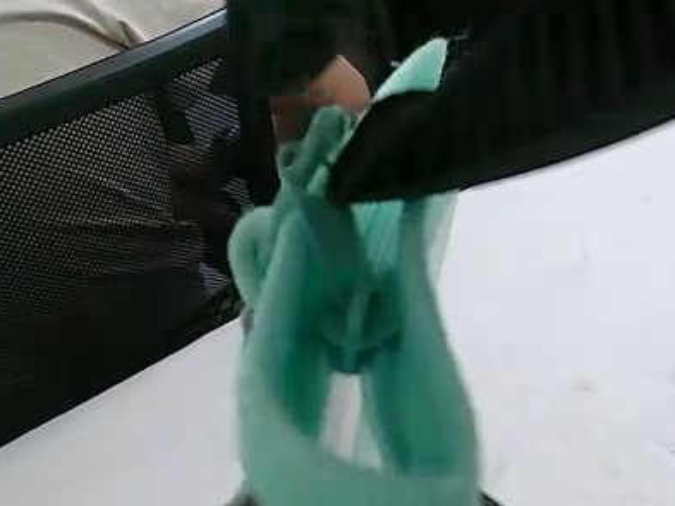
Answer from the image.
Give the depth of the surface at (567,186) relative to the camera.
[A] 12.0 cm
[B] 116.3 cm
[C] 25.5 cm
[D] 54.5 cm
[D] 54.5 cm
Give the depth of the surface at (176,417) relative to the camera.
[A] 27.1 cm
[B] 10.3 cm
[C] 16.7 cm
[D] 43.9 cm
[D] 43.9 cm
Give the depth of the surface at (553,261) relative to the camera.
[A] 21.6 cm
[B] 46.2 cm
[B] 46.2 cm
